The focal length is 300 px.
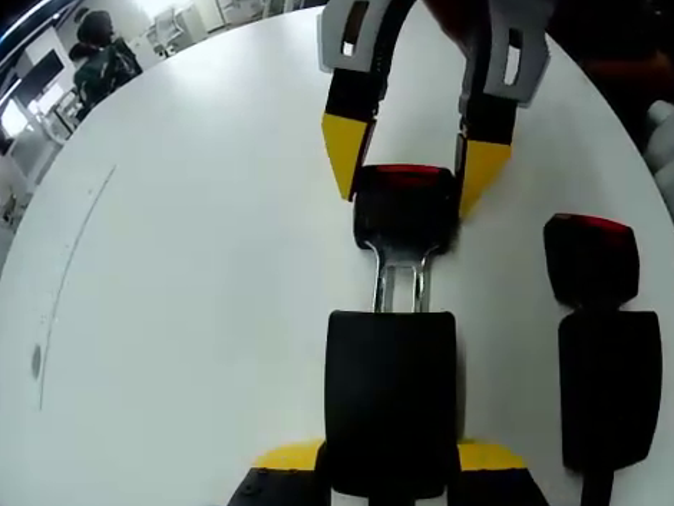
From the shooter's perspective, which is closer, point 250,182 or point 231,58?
point 250,182

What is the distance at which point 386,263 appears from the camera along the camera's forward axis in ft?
0.489

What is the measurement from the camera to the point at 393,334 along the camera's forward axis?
4.09 inches

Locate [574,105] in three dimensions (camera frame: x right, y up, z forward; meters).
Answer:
(0.211, 0.151, 0.196)

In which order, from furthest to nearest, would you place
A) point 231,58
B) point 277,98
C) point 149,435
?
point 231,58, point 277,98, point 149,435

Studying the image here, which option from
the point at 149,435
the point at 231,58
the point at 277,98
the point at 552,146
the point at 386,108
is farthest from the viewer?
the point at 231,58

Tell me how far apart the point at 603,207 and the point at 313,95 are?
0.247 metres

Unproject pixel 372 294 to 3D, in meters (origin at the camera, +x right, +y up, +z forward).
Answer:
(0.017, -0.021, 0.149)

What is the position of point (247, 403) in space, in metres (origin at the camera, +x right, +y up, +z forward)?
(-0.048, -0.074, 0.136)

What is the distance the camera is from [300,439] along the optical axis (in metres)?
0.123

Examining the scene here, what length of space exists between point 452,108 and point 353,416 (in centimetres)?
22.2

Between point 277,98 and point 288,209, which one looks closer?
point 288,209

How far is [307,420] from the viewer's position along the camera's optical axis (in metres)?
0.126

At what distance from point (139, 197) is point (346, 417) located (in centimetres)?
26.5

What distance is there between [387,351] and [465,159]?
0.094 meters

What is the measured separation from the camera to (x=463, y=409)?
114 millimetres

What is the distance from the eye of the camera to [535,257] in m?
0.139

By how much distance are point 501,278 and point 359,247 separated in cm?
7.6

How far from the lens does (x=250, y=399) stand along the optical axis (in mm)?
137

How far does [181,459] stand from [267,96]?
0.298 metres

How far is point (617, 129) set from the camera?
6.92 inches

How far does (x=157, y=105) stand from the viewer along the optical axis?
34.8cm

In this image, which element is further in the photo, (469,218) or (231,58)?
(231,58)
